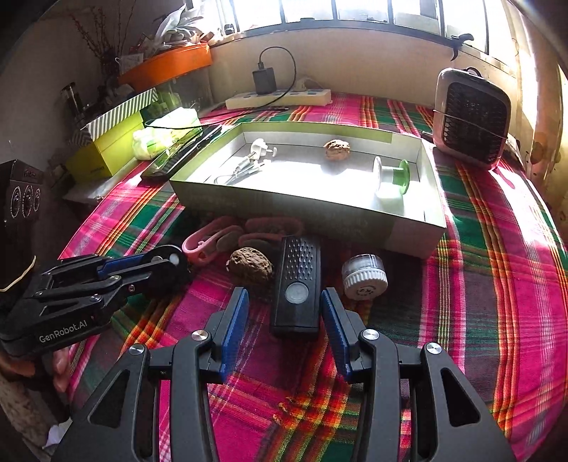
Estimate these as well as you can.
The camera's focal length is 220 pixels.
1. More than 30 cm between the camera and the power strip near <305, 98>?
Yes
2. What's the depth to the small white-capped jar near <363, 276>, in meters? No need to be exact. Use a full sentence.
The small white-capped jar near <363, 276> sits 0.11 m from the camera.
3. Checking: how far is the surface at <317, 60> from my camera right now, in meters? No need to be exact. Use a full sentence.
Seen from the camera, the surface at <317, 60> lies at a depth of 0.42 m.
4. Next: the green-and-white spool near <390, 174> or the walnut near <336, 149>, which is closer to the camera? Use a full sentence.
Weighing the green-and-white spool near <390, 174> against the walnut near <336, 149> for camera distance, the nearer is the green-and-white spool.
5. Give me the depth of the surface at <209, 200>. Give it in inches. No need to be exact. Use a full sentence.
The surface at <209, 200> sits 8 in from the camera.
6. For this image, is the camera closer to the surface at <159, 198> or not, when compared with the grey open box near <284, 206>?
No
